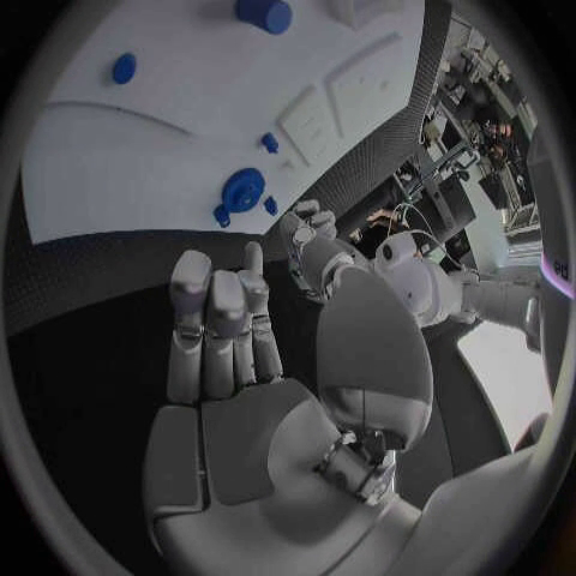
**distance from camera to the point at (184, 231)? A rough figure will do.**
About 20cm.

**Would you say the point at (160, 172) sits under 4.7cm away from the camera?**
Nope

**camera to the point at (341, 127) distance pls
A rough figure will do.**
I'd estimate 18cm.

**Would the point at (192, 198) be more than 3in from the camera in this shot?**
Yep

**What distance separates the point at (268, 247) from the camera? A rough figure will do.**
Roughly 48cm from the viewpoint.

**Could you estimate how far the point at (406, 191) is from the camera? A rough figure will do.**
The point at (406, 191) sits about 86cm away.

